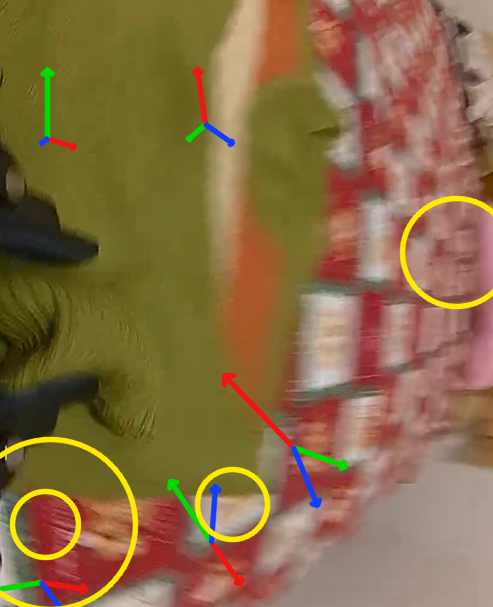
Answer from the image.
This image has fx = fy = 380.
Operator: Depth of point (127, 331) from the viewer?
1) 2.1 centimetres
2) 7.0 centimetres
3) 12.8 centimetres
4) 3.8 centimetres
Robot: 3
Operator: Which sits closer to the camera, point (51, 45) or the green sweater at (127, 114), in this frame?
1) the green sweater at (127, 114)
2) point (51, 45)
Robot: 2
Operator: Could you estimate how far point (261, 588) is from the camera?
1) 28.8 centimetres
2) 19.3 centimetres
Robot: 1
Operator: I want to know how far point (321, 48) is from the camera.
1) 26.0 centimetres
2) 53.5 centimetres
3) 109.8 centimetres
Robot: 1
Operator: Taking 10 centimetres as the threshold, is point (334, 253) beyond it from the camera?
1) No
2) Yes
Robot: 2
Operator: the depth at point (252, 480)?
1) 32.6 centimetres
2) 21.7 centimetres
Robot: 2
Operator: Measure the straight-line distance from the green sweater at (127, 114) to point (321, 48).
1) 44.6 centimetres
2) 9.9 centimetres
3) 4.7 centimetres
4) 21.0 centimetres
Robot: 4
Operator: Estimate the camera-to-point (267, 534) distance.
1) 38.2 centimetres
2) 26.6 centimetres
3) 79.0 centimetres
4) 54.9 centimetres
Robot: 2
